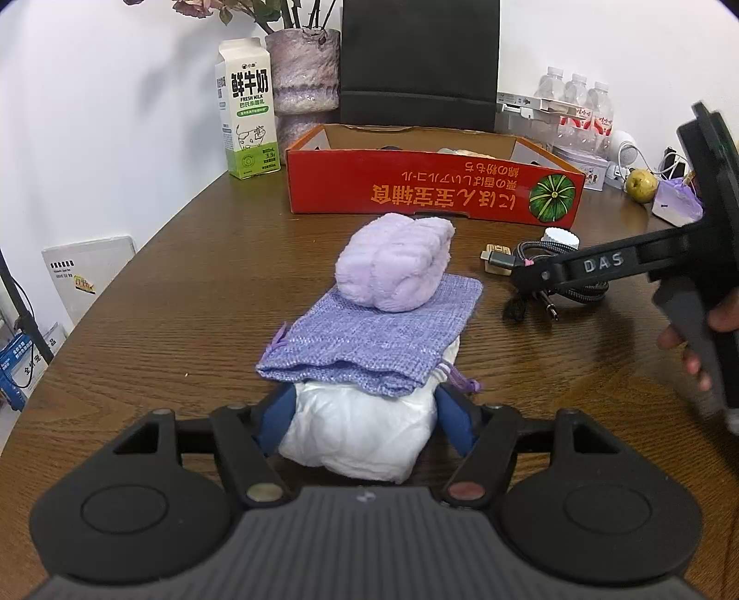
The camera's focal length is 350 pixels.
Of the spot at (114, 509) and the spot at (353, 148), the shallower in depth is the spot at (114, 509).
